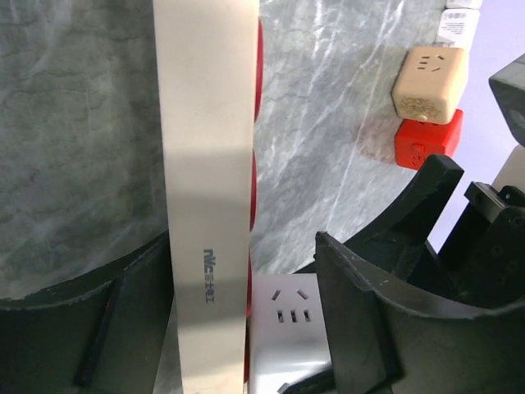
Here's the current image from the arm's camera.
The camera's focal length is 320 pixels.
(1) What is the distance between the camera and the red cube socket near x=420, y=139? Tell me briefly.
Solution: About 375 millimeters.
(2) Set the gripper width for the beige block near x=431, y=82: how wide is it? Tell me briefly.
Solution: Best guess: 70 millimeters.
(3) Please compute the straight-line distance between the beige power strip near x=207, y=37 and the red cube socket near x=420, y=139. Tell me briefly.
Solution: It comes to 359 millimeters.
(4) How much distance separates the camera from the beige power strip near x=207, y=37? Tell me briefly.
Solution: About 79 millimeters.
